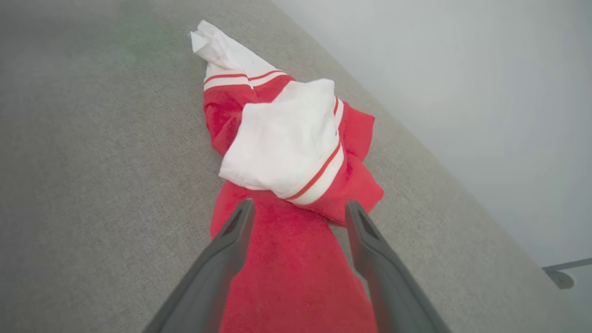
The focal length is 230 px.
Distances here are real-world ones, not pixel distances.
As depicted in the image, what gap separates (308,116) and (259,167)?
56 mm

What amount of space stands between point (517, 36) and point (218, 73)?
0.386 m

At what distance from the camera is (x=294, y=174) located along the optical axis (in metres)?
0.173

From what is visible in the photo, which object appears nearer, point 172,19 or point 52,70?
point 52,70

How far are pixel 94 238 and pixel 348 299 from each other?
210 mm

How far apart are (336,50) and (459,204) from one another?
38.1cm

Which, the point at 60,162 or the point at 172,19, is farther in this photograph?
the point at 172,19

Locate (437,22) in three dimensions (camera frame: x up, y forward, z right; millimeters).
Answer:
(221, 343, 220)

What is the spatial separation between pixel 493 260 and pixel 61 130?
0.484 m

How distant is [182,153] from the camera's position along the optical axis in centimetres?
22.2

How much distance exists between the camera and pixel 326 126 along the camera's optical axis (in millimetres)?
192

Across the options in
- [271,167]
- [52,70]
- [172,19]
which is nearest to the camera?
[271,167]

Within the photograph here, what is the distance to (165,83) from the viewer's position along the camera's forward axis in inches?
10.18

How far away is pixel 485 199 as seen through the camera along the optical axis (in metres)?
0.410

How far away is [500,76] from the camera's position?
12.55 inches

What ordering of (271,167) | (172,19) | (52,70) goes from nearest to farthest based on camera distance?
(271,167) → (52,70) → (172,19)

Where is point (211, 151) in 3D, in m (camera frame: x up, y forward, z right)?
(0.014, 0.230, -0.085)

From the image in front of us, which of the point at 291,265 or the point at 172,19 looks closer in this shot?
the point at 291,265

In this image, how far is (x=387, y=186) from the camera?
0.266 meters

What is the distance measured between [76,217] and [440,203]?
374 millimetres

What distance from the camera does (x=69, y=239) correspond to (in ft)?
0.574

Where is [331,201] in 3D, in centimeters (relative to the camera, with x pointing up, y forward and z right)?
(-3.0, 18.9, 3.0)

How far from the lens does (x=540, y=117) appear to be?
306 millimetres
